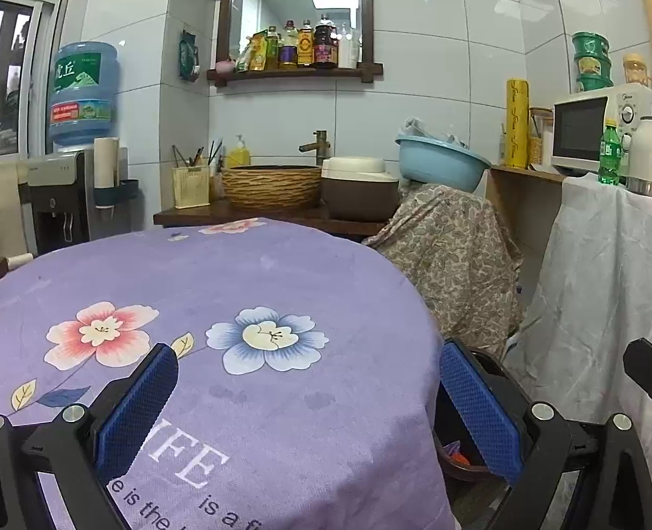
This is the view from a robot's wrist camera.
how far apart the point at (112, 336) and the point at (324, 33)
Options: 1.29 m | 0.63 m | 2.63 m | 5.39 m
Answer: 1.29 m
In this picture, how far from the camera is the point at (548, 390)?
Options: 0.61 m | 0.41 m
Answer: 0.61 m
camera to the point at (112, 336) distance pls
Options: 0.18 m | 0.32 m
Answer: 0.32 m
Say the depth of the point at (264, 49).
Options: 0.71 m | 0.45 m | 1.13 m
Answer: 1.13 m
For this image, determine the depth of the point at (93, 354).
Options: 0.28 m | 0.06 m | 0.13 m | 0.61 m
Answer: 0.28 m
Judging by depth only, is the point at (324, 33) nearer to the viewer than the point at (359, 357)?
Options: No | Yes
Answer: No
